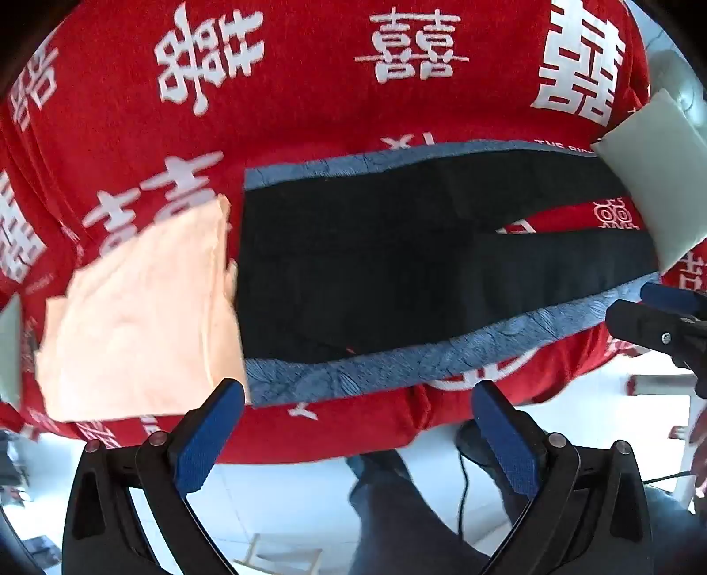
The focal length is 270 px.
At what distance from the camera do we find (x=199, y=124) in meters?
0.315

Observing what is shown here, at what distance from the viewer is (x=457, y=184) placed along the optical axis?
14.17 inches

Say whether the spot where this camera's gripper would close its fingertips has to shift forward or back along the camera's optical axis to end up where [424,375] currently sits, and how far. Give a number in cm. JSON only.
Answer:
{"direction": "forward", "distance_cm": 16.7}

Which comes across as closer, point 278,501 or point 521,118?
point 521,118

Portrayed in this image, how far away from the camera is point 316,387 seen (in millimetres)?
296

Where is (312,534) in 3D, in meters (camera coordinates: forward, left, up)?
(0.729, 0.156, -0.837)

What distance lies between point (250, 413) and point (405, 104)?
0.527 meters

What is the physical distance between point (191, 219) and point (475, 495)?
1.146 meters

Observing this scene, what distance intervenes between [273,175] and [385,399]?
352mm

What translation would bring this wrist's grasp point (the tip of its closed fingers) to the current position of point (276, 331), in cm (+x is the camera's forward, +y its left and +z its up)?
(17.5, 9.0, 0.3)

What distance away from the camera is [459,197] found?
352 mm

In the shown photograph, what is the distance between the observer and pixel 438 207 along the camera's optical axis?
0.349 metres

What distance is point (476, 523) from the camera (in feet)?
2.379

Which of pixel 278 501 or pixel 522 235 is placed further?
pixel 278 501

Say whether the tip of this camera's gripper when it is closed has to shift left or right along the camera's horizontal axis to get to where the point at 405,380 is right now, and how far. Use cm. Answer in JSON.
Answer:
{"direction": "right", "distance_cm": 5.7}

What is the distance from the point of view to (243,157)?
1.309 ft

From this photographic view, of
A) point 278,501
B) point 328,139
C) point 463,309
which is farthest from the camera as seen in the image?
point 278,501

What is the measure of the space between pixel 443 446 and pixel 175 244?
2.982 feet

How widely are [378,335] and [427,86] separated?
403mm

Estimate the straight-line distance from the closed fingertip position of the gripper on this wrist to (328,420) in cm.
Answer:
21.8

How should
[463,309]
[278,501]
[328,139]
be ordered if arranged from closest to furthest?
[463,309], [328,139], [278,501]

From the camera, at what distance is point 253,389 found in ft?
0.940

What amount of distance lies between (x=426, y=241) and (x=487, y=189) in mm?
145

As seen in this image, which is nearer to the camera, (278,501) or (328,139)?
(328,139)

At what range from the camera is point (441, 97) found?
359mm

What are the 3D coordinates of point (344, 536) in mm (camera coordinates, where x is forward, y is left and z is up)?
(728, 39, -839)

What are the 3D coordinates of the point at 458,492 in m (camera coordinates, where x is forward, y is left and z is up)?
(0.752, -0.361, -0.666)
